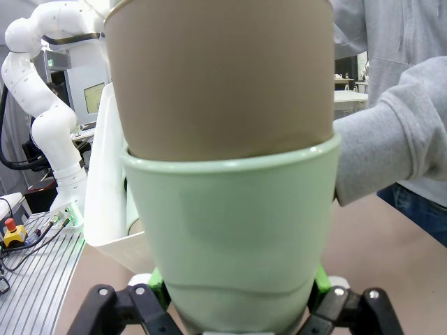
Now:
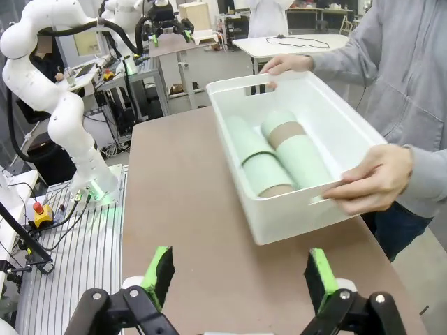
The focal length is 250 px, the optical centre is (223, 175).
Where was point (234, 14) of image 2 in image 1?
hidden
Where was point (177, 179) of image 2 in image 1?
hidden
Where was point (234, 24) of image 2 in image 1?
hidden
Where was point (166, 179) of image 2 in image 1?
hidden
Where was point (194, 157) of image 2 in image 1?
hidden
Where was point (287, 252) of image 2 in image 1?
hidden
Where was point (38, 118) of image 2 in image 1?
[41, 168]
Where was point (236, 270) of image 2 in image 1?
hidden
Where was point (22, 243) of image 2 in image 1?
out of view
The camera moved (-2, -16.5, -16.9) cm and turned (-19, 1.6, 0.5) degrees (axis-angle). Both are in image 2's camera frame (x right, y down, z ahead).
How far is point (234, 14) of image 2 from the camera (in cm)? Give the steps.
Same point in image 1: hidden, so can't triangulate
Depth by eye ≈ 484.5 cm
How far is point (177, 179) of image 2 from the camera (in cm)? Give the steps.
Same point in image 1: hidden, so can't triangulate
Depth by eye ≈ 74.8 cm
